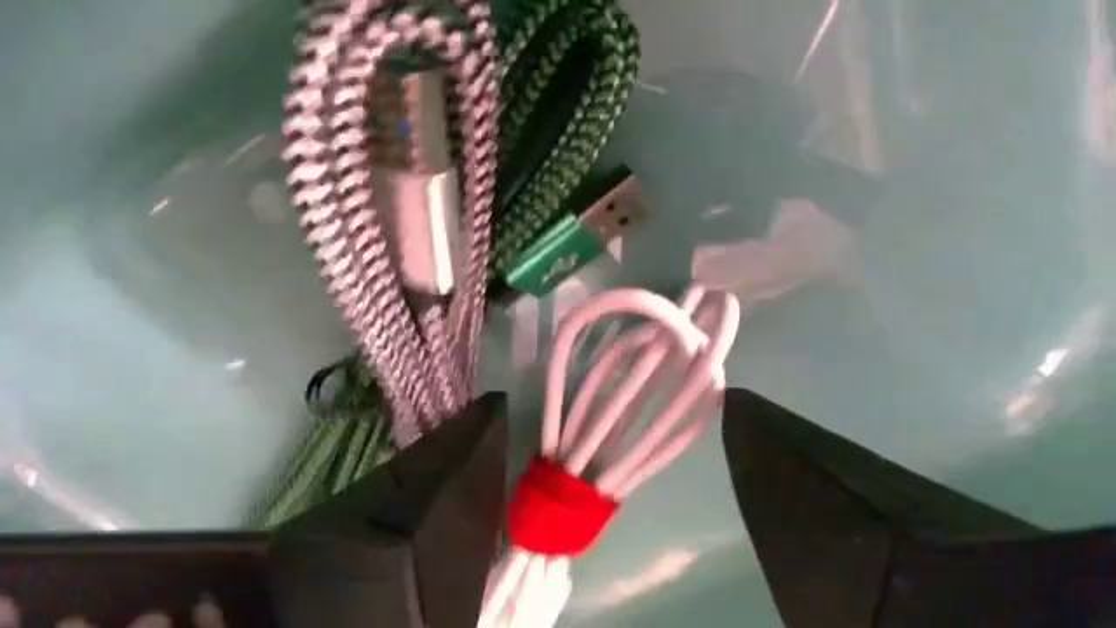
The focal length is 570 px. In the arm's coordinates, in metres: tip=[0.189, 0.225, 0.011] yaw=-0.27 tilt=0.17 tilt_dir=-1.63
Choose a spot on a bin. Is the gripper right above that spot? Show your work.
Bin: pixel (142, 349)
Where the gripper would land: (620, 391)
Gap right in the picture ≈ -0.101 m
Gap up in the picture ≈ 0.003 m
Picture right, in the arm's axes = (cos(yaw), sin(yaw)) = (cos(-0.27), sin(-0.27)) = (0.964, -0.267)
Picture up, in the arm's axes = (-sin(yaw), cos(yaw)) = (0.267, 0.964)
Move = gap right * picture right + gap up * picture up = -0.101 * (0.964, -0.267) + 0.003 * (0.267, 0.964) = (-0.097, 0.030) m
Goal = tip + move = (0.189, 0.225) + (-0.097, 0.030) = (0.092, 0.255) m
Length of the move = sqrt((-0.097)^2 + 0.030^2) = 0.102 m
Lined up (within 0.02 m)? 0.102 >= 0.02, so no
